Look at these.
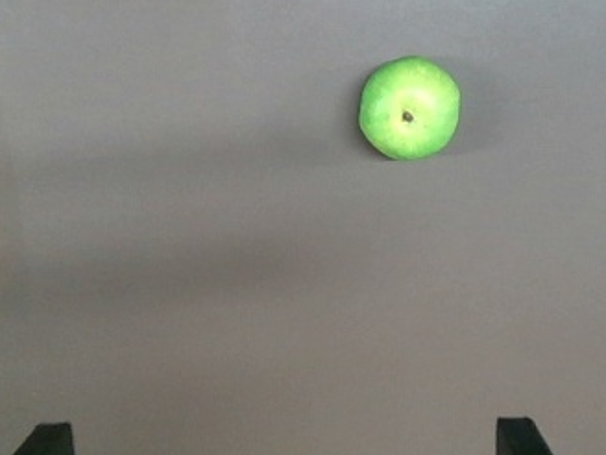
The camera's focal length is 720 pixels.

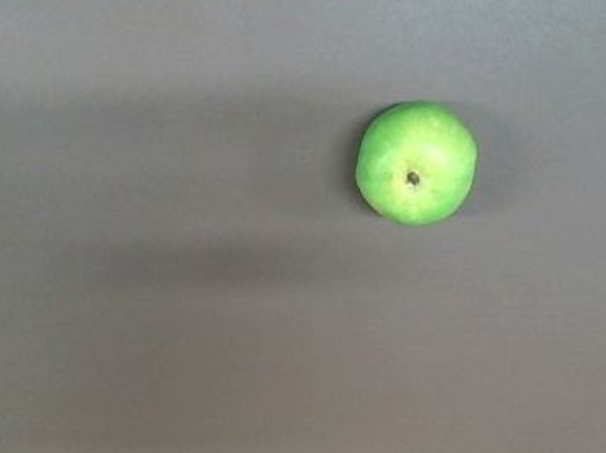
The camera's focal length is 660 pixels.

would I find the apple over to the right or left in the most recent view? Right.
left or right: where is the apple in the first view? Right.
